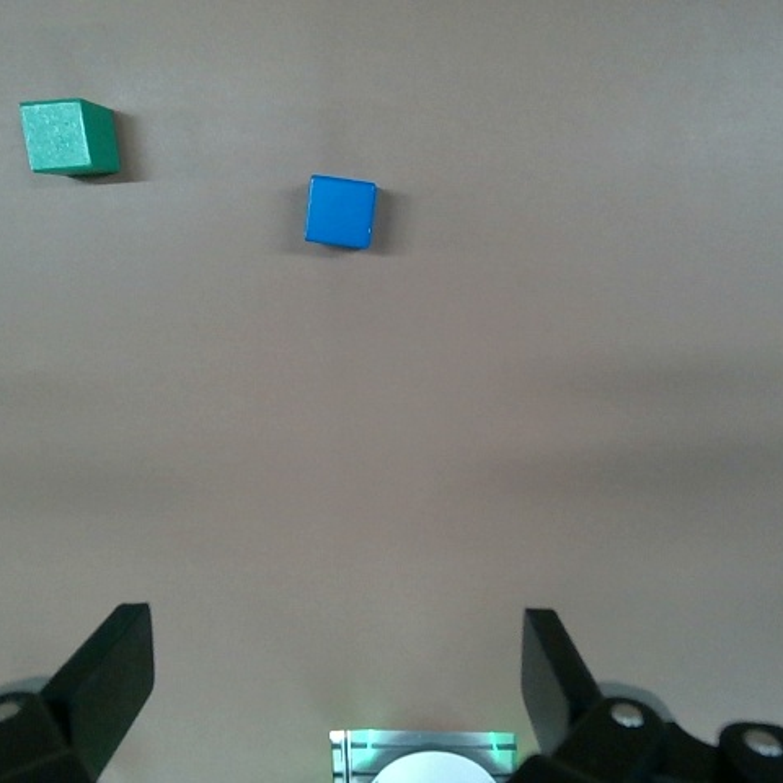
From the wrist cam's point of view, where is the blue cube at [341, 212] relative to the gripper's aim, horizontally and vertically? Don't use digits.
left by two centimetres, up by sixteen centimetres

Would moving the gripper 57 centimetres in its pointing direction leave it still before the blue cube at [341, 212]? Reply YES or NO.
NO

